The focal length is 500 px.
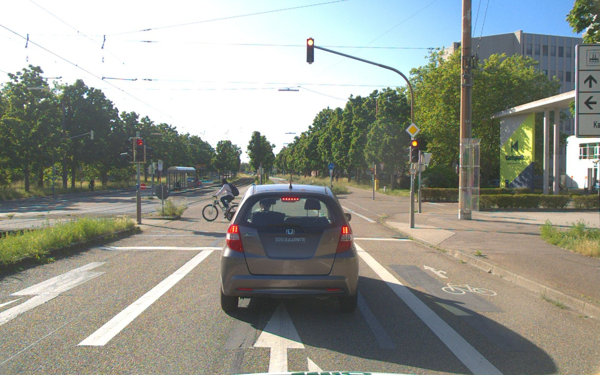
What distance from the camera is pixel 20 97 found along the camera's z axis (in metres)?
53.7

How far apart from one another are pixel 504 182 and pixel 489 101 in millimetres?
8164

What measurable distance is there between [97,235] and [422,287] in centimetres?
888

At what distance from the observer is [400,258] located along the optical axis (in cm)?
1095

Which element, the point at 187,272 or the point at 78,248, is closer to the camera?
the point at 187,272

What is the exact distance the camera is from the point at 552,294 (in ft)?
24.3

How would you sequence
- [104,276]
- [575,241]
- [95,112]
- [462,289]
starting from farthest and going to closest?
[95,112], [575,241], [104,276], [462,289]

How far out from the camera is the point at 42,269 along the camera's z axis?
9.00 meters

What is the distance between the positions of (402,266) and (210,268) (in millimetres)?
3677

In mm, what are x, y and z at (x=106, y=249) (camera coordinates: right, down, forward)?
(-4668, 1465, 11892)

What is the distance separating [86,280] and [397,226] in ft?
44.8

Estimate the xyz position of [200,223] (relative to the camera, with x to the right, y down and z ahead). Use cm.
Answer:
(-397, 143, 1917)

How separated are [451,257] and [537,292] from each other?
3609mm

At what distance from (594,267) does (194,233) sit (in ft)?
35.8

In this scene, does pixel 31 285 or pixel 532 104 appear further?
pixel 532 104

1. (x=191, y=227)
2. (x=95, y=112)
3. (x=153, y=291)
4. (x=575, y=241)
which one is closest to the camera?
(x=153, y=291)

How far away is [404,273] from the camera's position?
8.98 m

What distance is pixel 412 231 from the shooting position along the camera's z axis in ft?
58.2

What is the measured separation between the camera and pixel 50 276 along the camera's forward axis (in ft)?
27.0

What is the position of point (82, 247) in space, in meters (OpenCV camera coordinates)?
(-5.15, 1.40, 11.68)

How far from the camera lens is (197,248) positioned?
1218 cm

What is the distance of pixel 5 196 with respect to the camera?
48019 millimetres

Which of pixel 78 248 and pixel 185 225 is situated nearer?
pixel 78 248
